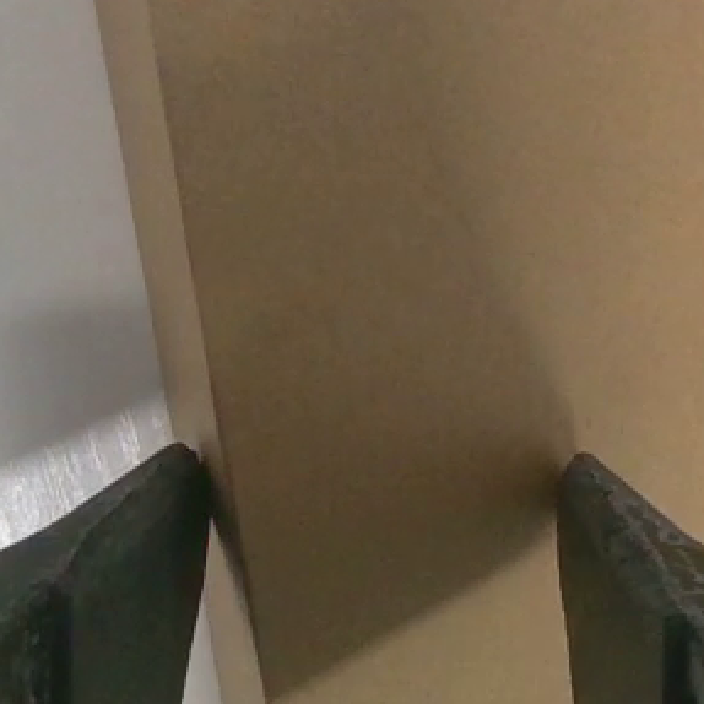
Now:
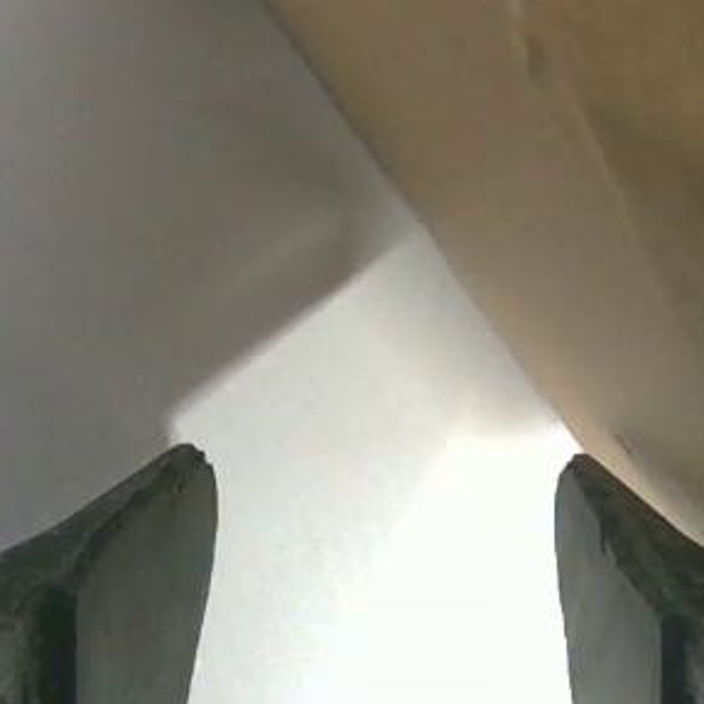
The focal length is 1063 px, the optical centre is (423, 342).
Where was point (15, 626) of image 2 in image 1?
on the gripper
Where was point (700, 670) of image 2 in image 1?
on the gripper
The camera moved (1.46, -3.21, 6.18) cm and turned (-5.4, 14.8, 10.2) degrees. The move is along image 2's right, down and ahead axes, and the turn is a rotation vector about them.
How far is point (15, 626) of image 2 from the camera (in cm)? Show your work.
Same point in image 1: it moves with the camera, so can't triangulate
Depth by eye ≈ 8.3 cm
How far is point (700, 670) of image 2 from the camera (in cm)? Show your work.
Same point in image 1: it moves with the camera, so can't triangulate
Depth by eye ≈ 7.6 cm
